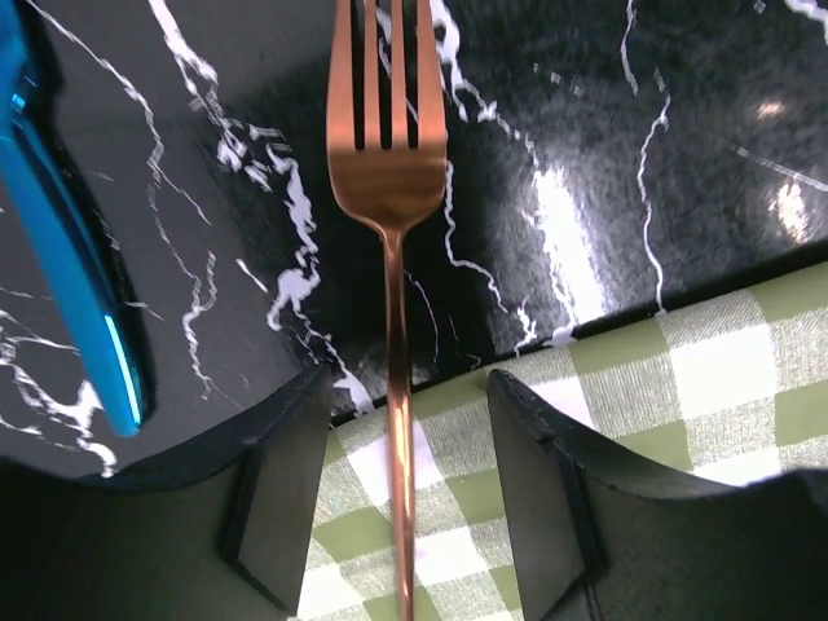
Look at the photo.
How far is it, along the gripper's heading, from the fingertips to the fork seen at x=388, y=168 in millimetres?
29
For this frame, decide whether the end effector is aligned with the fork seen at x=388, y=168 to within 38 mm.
No.
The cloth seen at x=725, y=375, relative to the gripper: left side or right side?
right
